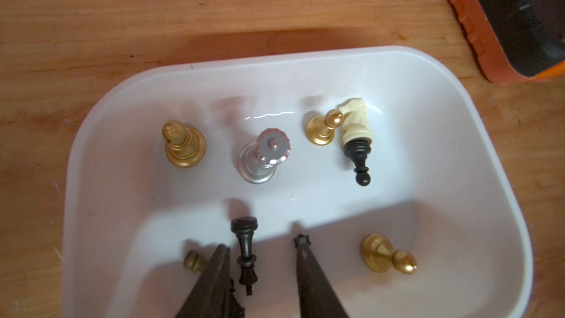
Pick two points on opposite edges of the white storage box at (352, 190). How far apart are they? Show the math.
Physical size: about 24.7 cm
Edge pixels: (66, 190), (512, 190)
Size in the image = 512 - 66 = 446 px
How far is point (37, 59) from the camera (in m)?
0.18
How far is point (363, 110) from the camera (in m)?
0.19
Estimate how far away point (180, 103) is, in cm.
14.8
